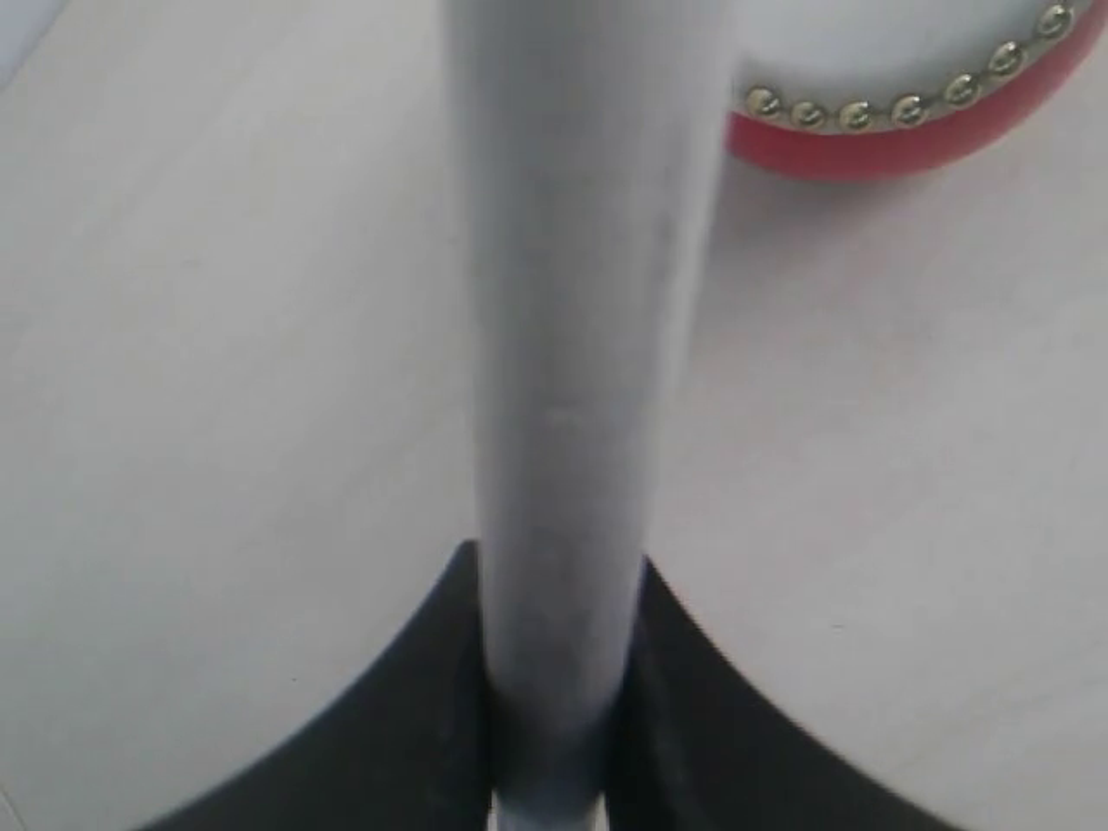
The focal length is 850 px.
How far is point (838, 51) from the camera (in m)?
0.21
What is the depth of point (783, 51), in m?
0.22
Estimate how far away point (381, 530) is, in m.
0.40
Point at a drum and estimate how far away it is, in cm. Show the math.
Pixel: (859, 87)
Edges: (734, 90), (1053, 90)
Span in the image = 1053 − 734 = 319 px
Real span ≈ 8.6 cm
Distance = focal length × real span / span in the image = 850 × 8.6 / 319 = 22.9 cm
